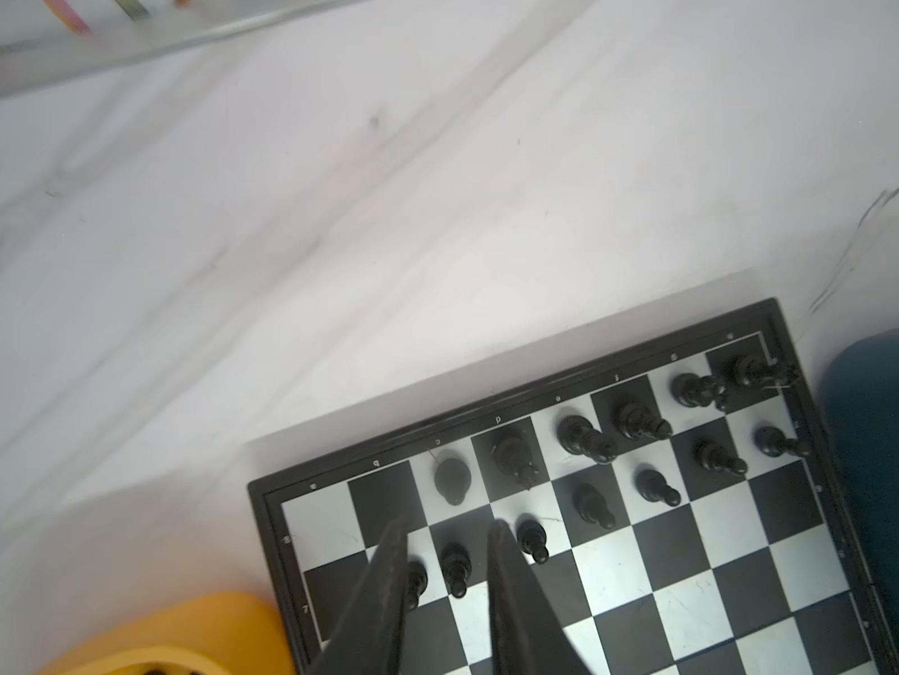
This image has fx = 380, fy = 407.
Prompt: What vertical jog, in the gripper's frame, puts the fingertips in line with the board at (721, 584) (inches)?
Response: 4.9 down

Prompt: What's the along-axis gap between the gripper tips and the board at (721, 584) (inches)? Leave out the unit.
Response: 2.5

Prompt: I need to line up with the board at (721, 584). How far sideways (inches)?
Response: 6.0 right

